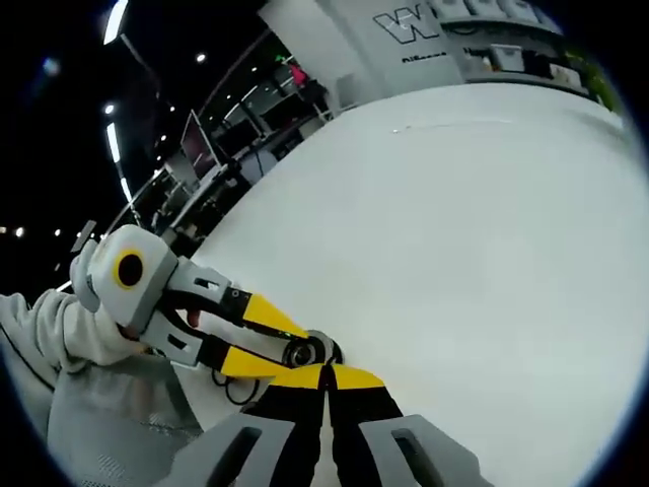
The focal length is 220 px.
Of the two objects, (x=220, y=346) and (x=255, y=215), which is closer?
(x=220, y=346)

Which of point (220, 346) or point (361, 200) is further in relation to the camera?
point (361, 200)

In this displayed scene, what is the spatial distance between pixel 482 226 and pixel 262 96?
4104 mm

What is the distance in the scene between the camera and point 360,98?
178.5cm

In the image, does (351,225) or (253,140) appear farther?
(253,140)

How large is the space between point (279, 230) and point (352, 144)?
28.2 centimetres

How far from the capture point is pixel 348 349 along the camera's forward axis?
14.1 cm

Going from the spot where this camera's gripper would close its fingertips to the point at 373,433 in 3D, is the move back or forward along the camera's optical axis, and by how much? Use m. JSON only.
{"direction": "back", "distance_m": 0.077}

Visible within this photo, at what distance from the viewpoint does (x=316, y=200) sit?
32.2 centimetres

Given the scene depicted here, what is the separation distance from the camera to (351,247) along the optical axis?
0.692 ft

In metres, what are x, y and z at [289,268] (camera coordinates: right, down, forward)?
(-0.043, 0.012, 0.240)

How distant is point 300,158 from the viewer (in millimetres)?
574

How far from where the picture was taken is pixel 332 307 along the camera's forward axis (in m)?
0.17

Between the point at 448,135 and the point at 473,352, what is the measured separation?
0.34 meters

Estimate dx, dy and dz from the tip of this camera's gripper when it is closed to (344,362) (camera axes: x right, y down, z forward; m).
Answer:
(0.008, 0.011, 0.010)

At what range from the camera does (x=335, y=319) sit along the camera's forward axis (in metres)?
0.16

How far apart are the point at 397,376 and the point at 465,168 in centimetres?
23.3

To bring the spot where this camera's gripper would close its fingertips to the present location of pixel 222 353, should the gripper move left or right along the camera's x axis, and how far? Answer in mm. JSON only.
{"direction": "left", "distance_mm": 72}

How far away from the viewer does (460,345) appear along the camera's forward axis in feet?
0.34

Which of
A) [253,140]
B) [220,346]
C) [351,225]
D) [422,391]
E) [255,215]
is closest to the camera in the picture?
[422,391]

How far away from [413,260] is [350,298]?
0.06 m

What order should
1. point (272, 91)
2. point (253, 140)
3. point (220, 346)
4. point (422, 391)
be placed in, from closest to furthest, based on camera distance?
point (422, 391) < point (220, 346) < point (253, 140) < point (272, 91)

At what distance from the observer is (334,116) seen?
2141mm

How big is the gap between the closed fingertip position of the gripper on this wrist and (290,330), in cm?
3.3

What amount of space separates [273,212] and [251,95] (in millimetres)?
3975

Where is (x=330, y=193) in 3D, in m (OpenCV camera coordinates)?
(0.004, -0.097, 0.316)

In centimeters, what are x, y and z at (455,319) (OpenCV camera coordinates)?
(8.2, 3.9, 11.5)
